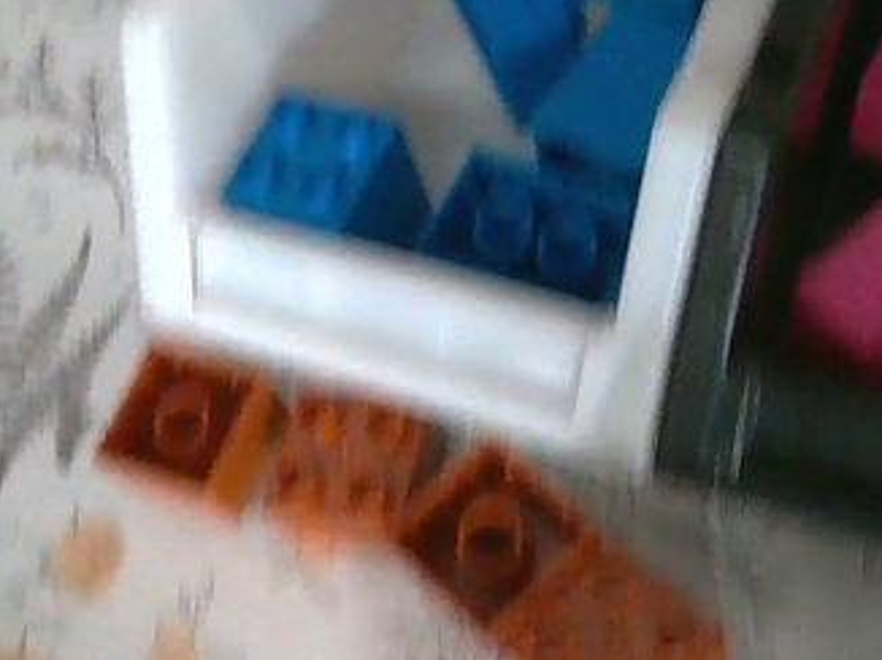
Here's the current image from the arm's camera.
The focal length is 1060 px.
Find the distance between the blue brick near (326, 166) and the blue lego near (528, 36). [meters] Roughly 0.060 meters.
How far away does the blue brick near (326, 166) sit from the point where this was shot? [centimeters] Roughly 22.9 centimeters.
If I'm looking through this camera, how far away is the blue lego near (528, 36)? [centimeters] Roughly 24.7 centimeters.
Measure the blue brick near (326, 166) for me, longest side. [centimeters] Roughly 4.2 centimeters.
